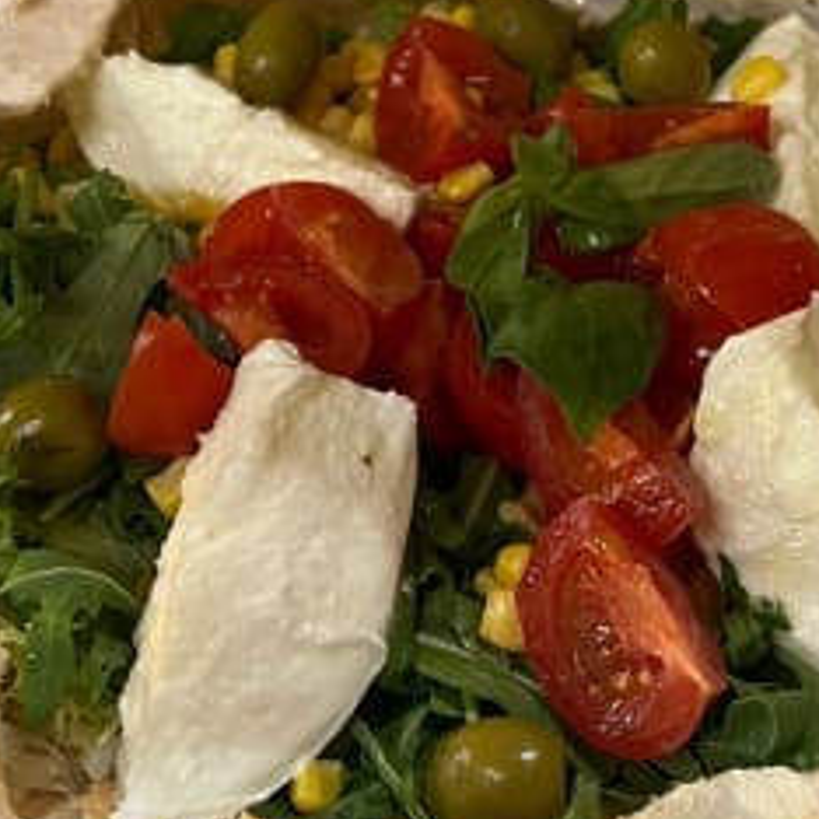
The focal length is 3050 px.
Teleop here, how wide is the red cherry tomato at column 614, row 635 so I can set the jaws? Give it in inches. ~1.1 inches
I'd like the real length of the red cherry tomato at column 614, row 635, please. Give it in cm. ~4.6 centimeters
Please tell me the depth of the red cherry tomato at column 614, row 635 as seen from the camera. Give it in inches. ~20.9 inches
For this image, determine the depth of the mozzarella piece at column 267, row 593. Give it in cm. ~52.1 centimeters
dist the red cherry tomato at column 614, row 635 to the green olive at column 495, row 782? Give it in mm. ~34 millimeters
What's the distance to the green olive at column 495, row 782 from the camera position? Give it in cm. ~51.7 centimeters
